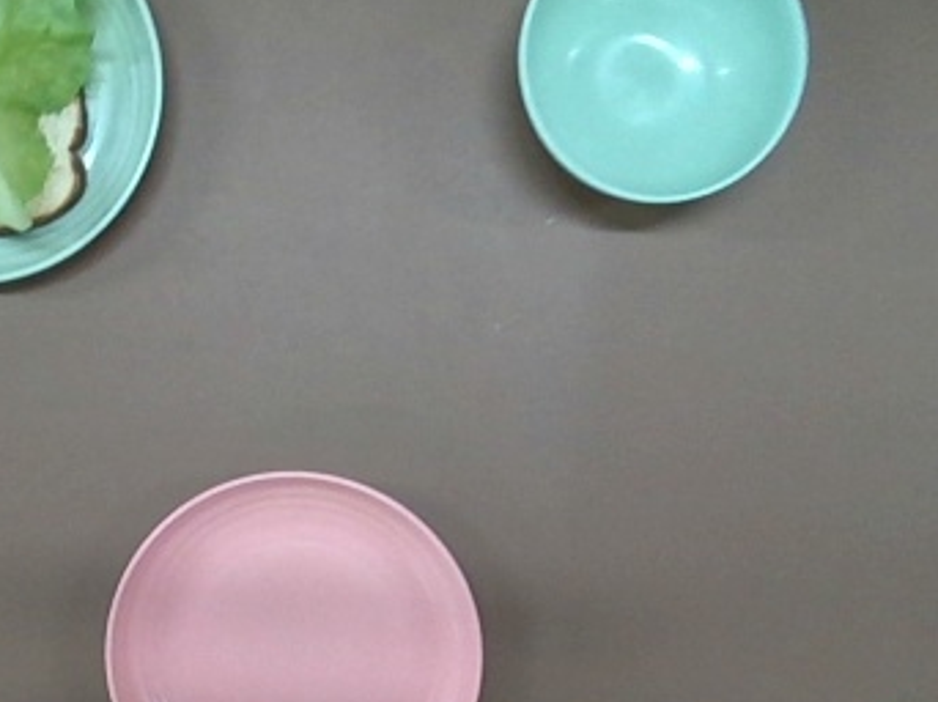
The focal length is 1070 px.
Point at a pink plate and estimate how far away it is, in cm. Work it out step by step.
Position in the image: (292, 626)
Edge pixels: (108, 655), (481, 655)
Size in pixels = 481 - 108 = 373 px
True size: about 19.8 cm
Depth = focal length * true size / size in pixels = 1070 * 19.8 / 373 = 56.8 cm
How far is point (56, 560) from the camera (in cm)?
58.1
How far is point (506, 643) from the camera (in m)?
0.580
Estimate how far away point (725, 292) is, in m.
0.555
